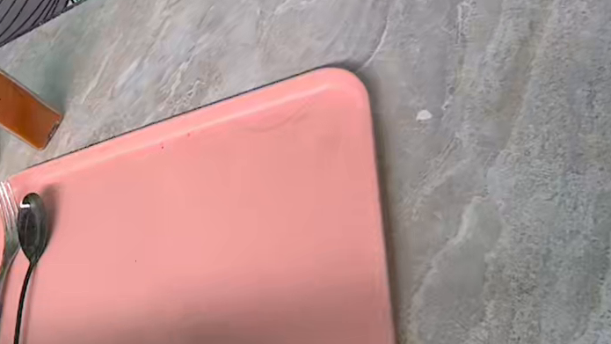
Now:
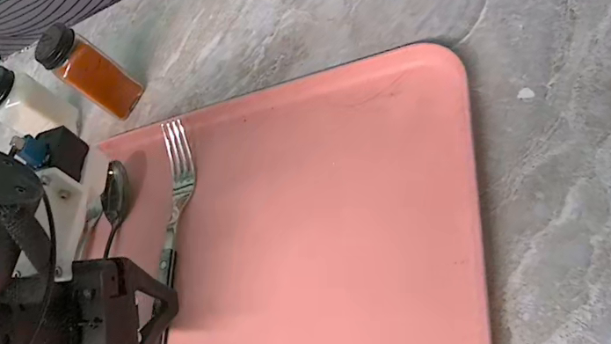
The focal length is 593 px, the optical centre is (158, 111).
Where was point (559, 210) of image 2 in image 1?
[456, 229]
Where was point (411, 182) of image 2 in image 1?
[320, 206]
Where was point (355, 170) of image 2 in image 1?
[267, 195]
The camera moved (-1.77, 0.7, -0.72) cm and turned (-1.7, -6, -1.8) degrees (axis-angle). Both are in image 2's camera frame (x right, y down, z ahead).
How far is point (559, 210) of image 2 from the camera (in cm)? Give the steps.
Same point in image 1: (456, 229)
Lens distortion: small, but non-square pixels can throw off triangulation
Estimated depth ≈ 29.0 cm
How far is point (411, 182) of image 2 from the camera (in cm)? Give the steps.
Same point in image 1: (320, 206)
Lens distortion: small
Corrected for the turn = (320, 206) rotated by (1.7, 6, 1.8) degrees = (385, 197)
Shift in x = 385 - 411 = -26 px
Pixels from centre = 385 - 158 = 227 px
Depth = (focal length * move right - pixels from centre * move ahead) / shift = (593 * (-1.77) - 227 * (-0.72)) / (-26) = (-1049.61 - (-163.44)) / (-26) = -886.17 / (-26) = 34.1 cm
